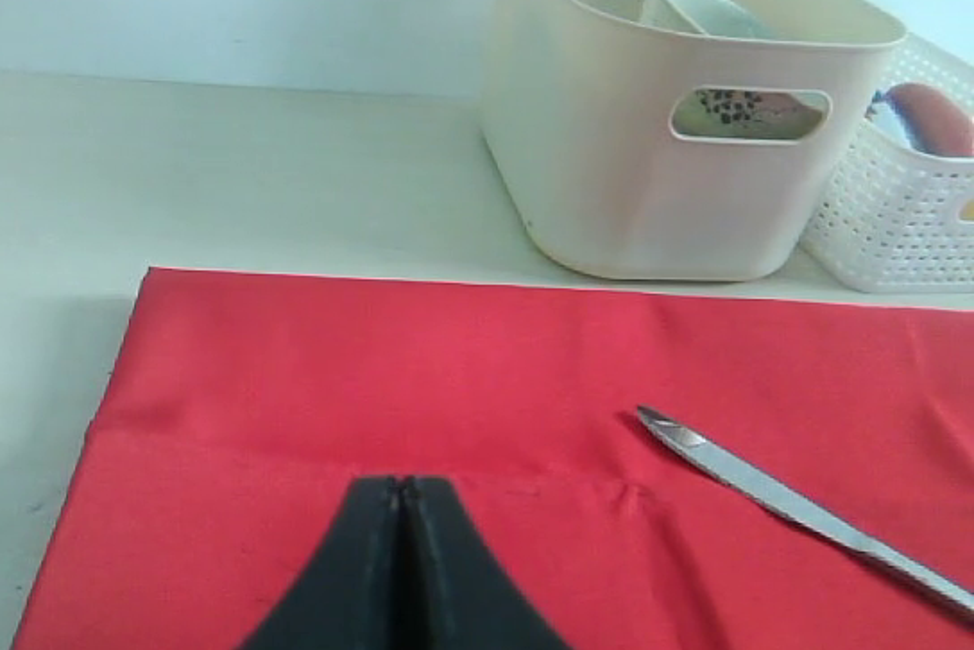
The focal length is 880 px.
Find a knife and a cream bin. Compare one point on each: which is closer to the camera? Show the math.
Knife: pixel (804, 509), depth ≈ 34.9 cm
Cream bin: pixel (636, 151), depth ≈ 44.0 cm
Compare the depths: 34.9 < 44.0
Closer to the camera: knife
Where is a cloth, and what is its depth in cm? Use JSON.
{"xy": [364, 384], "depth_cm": 38.1}
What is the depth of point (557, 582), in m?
0.309
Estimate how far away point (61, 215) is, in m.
0.495
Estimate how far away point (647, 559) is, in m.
0.322
